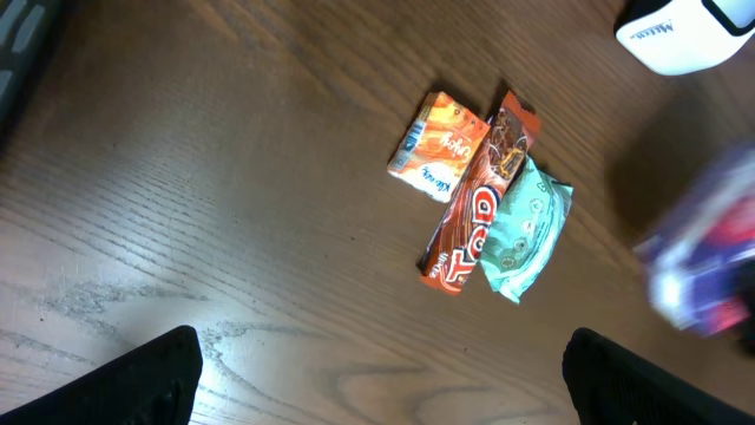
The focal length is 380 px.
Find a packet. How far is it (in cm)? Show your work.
Pixel: (454, 248)
Endpoints: (436, 287), (524, 110)
Size in the image = √((524 − 436)² + (287 − 110)²) = 198 px
Real size ≈ 16.9 cm
Depth = focal length × real size ÷ size in the image = 380 × 16.9 ÷ 198 = 32.4 cm
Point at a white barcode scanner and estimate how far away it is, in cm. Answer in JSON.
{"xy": [682, 34], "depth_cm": 31.0}
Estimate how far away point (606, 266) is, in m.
0.421
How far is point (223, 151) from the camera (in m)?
0.278
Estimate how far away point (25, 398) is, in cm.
27.7
